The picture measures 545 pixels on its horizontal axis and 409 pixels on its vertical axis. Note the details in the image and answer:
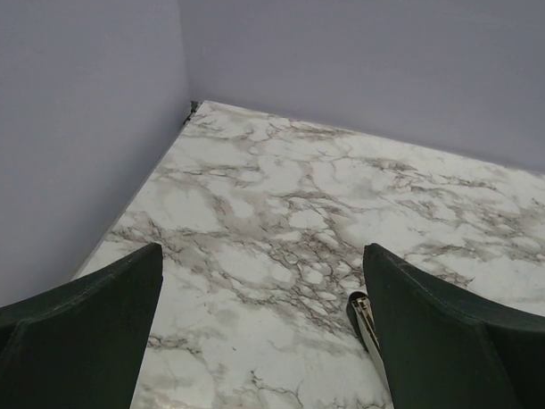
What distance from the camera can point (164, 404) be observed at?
0.356 m

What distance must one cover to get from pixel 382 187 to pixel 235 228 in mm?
261

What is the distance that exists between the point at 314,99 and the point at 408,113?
0.179m

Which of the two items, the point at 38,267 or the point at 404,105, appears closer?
the point at 38,267

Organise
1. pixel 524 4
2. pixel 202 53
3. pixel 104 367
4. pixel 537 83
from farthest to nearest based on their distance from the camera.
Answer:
pixel 202 53 → pixel 537 83 → pixel 524 4 → pixel 104 367

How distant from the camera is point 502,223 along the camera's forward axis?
55.6 cm

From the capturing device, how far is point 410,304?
3.80 inches

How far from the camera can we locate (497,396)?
0.204 feet

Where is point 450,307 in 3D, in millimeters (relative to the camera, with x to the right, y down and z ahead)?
(41, 24, 79)

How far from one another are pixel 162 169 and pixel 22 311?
527 millimetres

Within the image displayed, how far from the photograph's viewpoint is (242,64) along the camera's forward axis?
2.175ft

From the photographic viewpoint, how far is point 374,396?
373mm

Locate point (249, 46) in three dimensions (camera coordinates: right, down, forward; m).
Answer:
(-0.042, -0.286, 0.636)

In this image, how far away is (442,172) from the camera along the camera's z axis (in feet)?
2.062

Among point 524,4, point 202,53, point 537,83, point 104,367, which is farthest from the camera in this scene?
point 202,53

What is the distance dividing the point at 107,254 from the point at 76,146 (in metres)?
0.146

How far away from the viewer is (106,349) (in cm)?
9.9

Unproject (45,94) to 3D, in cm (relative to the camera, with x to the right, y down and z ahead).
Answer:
(-24.8, -12.0, 38.2)

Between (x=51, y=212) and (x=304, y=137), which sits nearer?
(x=51, y=212)

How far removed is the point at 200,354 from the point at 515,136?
25.39 inches

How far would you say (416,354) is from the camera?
0.304ft

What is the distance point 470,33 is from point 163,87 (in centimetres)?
51.2

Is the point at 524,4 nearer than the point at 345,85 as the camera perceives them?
Yes
